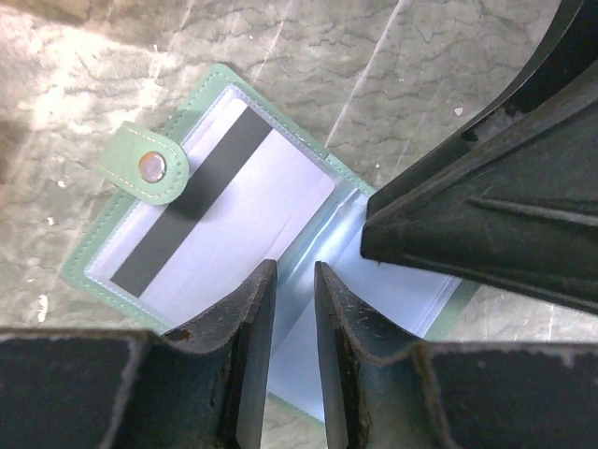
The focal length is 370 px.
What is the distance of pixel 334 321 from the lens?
0.298 ft

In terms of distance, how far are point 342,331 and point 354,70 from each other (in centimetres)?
11.9

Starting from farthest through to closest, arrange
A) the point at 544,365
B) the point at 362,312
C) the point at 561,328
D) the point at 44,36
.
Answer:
the point at 561,328
the point at 44,36
the point at 362,312
the point at 544,365

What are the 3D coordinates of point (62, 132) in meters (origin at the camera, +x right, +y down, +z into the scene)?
(-0.090, -0.036, 0.137)

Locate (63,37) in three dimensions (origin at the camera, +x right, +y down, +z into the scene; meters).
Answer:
(-0.087, -0.070, 0.134)

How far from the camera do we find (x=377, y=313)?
94 mm

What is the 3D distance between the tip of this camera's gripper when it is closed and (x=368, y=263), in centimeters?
3.4

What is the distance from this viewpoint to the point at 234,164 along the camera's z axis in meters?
0.149

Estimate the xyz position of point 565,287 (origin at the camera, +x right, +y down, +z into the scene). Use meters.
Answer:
(0.076, 0.017, 0.103)

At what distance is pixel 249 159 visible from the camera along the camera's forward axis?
0.495 ft

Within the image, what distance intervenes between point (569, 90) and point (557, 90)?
1.50 inches

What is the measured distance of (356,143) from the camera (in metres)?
0.162

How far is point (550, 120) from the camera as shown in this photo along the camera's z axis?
3.85 inches

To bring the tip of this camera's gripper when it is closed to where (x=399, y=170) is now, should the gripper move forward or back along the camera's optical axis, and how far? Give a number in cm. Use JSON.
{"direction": "forward", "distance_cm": 1.9}

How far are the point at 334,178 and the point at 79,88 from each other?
10.5 centimetres

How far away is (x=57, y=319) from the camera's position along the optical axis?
146mm

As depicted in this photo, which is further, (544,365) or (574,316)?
(574,316)

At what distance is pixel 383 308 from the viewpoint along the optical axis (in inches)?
6.63

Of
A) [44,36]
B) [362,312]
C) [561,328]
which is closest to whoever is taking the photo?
[362,312]

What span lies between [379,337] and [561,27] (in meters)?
0.128

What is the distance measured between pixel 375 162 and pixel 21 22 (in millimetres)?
146

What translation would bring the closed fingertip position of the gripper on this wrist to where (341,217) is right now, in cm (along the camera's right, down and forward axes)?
(1.8, -2.3, 1.1)

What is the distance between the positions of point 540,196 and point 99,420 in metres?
0.115

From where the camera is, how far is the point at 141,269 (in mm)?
146

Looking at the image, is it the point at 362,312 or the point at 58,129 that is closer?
the point at 362,312

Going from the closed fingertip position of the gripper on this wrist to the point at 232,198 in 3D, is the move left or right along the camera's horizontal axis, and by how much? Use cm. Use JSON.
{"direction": "left", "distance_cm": 2.8}

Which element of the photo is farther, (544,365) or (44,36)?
(44,36)
